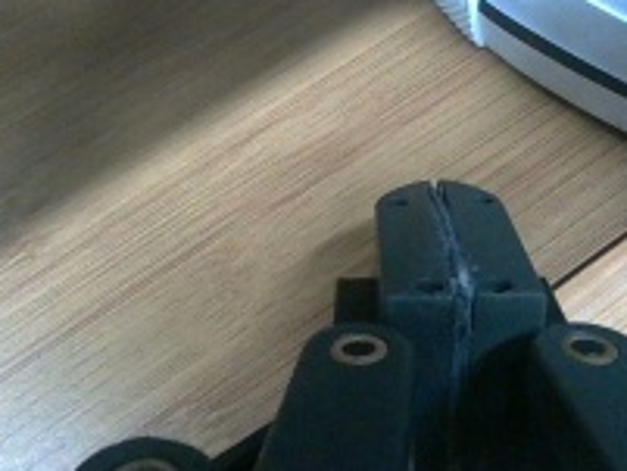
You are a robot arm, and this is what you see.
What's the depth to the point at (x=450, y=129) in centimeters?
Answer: about 13.1 cm
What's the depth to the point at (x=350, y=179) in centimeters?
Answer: about 13.1 cm
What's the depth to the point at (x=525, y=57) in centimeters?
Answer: about 12.8 cm
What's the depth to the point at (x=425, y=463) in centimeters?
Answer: about 8.2 cm
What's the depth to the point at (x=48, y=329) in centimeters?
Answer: about 13.3 cm
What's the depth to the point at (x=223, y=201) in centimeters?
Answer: about 13.5 cm
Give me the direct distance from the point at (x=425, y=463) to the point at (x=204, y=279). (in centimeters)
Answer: about 6.2 cm
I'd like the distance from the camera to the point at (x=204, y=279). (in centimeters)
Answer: about 13.0 cm
